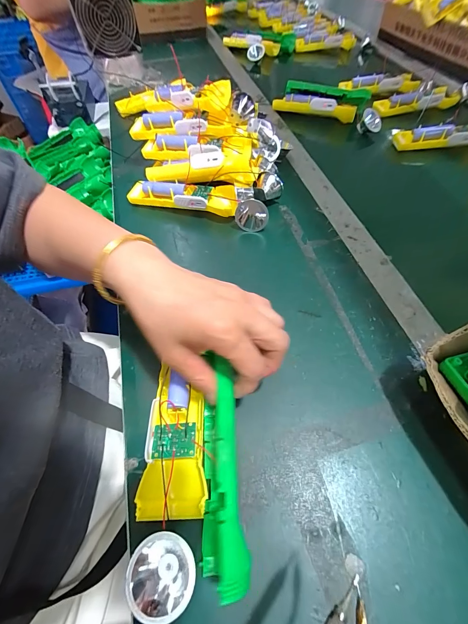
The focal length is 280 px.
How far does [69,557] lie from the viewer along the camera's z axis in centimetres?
24.9

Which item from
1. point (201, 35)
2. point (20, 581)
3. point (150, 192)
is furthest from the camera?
point (201, 35)

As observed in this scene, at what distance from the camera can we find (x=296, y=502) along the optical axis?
0.734ft

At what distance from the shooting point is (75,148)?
713 millimetres

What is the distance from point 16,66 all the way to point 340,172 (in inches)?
71.45

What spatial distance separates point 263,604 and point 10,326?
11.21 inches

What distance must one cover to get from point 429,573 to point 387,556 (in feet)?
0.093

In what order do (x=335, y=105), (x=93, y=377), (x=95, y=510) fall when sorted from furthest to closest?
(x=335, y=105), (x=93, y=377), (x=95, y=510)

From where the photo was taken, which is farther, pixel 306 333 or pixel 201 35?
pixel 201 35

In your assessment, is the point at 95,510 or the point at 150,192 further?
the point at 150,192

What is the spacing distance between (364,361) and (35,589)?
35.0cm

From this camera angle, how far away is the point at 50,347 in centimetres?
27.0

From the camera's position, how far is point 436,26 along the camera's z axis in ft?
2.214

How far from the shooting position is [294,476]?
9.17 inches

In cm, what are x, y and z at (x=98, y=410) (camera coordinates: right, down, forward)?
(-15.3, 11.0, 31.2)

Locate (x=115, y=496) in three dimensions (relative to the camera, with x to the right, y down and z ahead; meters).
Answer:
(-0.119, 0.186, 0.280)

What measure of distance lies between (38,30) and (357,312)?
1.582 metres

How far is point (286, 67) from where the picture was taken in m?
0.802

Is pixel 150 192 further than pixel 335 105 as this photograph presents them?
No

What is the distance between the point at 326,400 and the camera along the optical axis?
26.5cm

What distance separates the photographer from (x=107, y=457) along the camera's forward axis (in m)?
0.302

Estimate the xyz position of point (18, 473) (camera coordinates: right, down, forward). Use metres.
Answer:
(-0.158, 0.118, 0.204)

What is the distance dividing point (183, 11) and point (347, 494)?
3.768 ft
